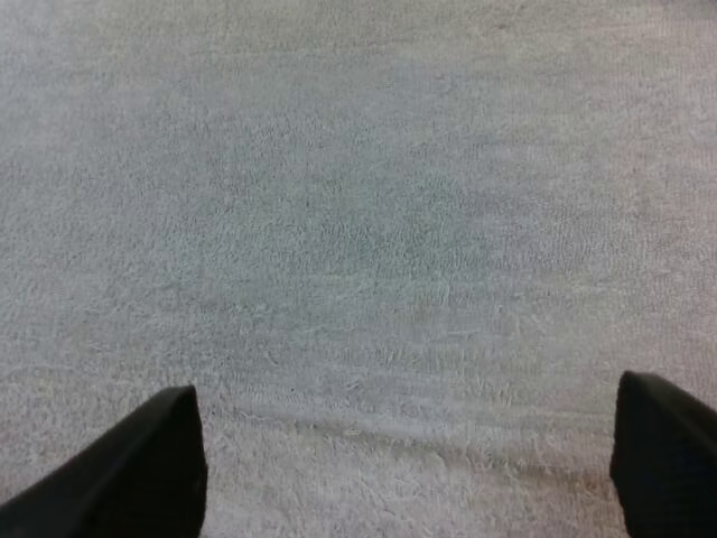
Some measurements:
The direct distance between the surface at (441, 445) and the surface at (210, 327) works out to 6.1 in.
Between the surface at (441, 445) and the surface at (210, 327), the greater distance from the camera belongs to the surface at (210, 327).
Along the camera's viewing axis, the surface at (279, 267) is 16.2 in out.
Measured from the camera, the surface at (136, 319) sits behind the surface at (492, 371) by 2.8 in.
The surface at (263, 265) appears at a camera distance of 16.3 in.
Measured from the camera, the surface at (9, 313) is 17.9 in away.
